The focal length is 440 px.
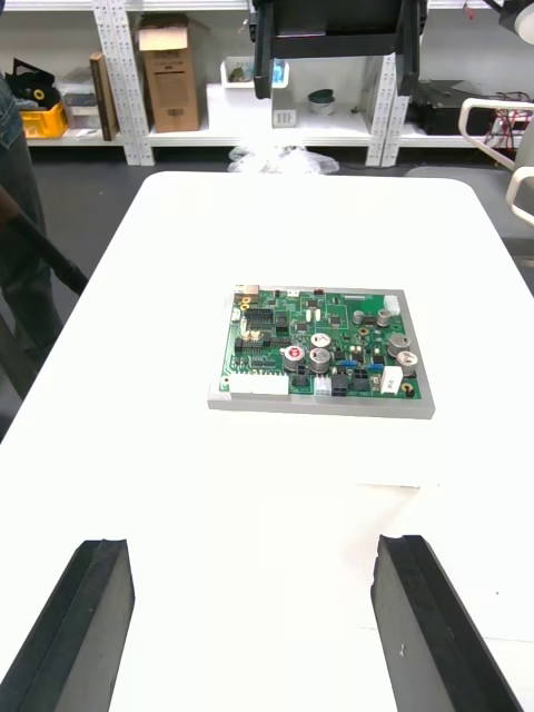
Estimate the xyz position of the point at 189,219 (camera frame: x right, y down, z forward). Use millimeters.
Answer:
(-148, -271, 878)

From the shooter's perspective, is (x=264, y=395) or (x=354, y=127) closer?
(x=264, y=395)

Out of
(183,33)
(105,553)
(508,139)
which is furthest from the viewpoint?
(508,139)

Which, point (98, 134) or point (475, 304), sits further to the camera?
point (98, 134)

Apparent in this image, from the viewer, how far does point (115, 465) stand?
499 millimetres

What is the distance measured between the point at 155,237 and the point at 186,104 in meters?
2.04

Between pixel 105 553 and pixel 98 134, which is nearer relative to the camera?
pixel 105 553

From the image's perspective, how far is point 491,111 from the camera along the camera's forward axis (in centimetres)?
245.1

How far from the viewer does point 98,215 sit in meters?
2.35

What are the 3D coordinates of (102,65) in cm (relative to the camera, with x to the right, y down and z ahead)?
(-84.3, -152.5, 227.1)

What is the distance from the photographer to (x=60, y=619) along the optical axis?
8.8 cm

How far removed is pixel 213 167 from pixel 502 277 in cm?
228.3

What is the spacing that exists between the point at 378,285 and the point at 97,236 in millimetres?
1874

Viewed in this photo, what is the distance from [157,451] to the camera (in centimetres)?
51.2

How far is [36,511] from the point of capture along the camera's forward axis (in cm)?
46.1

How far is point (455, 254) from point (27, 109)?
2.90 meters

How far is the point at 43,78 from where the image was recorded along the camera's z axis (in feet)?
8.48

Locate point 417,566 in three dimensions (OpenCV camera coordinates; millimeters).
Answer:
(38, 53, 107)

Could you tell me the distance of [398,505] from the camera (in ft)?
1.52

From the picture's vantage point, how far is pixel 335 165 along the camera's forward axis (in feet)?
8.45

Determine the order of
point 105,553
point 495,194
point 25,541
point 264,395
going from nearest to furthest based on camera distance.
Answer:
point 105,553
point 264,395
point 25,541
point 495,194

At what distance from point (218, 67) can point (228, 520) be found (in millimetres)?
2861

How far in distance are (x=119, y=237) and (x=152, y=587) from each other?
2.096 ft
